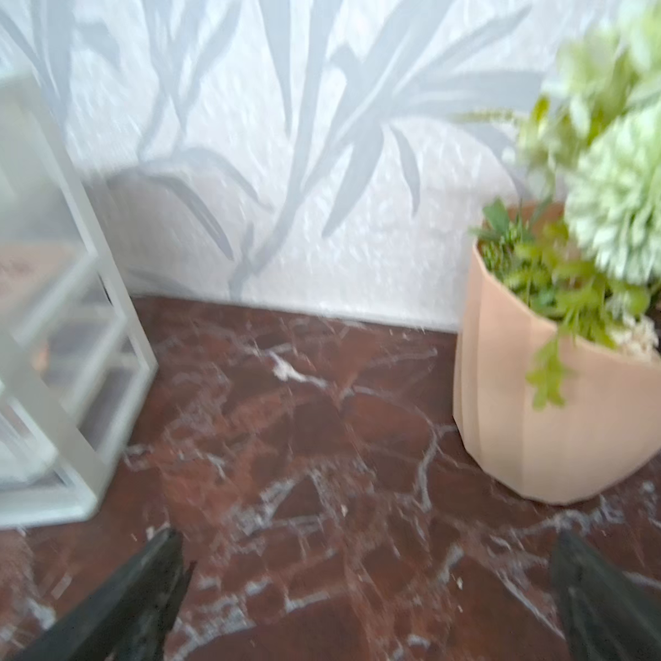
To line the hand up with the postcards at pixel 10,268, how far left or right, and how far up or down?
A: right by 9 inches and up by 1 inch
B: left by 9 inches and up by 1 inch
B: left by 9 inches and up by 1 inch
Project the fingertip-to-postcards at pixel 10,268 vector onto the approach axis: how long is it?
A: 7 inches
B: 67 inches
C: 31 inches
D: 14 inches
A: 7 inches
